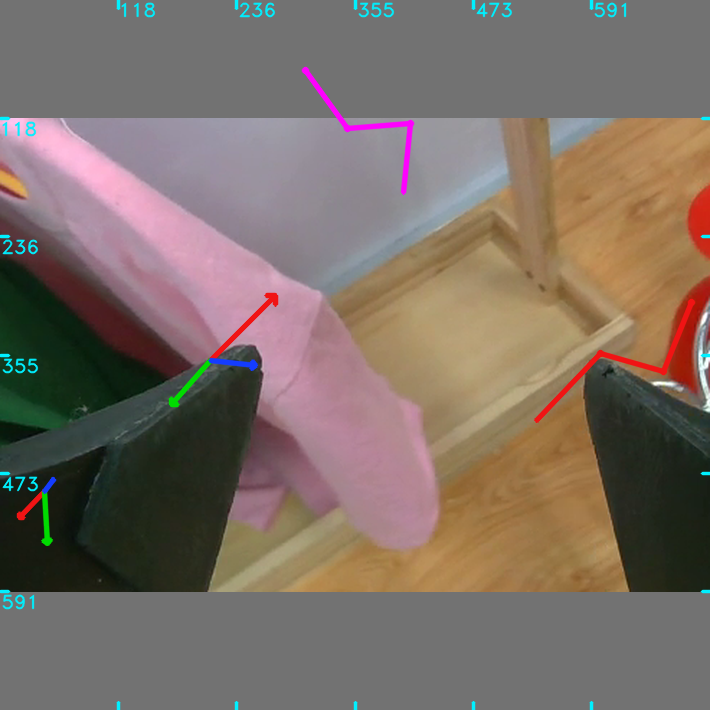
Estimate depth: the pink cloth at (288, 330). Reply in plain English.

The estimated depth of the pink cloth at (288, 330) from the camera is 233 mm.

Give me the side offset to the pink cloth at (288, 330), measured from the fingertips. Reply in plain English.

The left/right gap between the gripper fingers and the pink cloth at (288, 330) measures 55 mm to the left.

